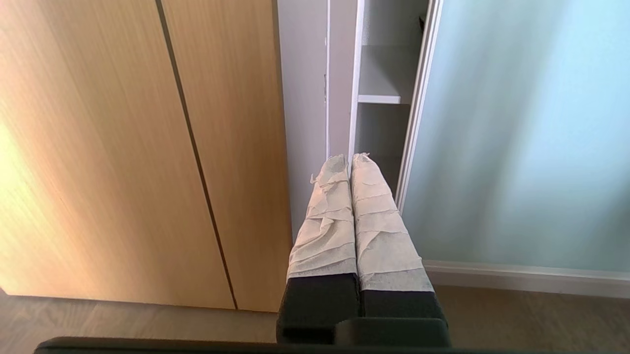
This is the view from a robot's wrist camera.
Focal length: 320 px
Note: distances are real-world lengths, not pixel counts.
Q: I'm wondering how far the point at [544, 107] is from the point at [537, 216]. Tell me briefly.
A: Close to 31.1 cm.
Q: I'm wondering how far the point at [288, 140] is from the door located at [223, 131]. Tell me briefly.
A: Close to 18.1 cm.
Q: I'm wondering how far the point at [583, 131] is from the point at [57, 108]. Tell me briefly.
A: Close to 102.2 cm.
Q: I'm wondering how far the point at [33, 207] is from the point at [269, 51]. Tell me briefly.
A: Close to 65.8 cm.
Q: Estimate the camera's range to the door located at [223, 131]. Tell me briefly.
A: Around 57.4 cm.
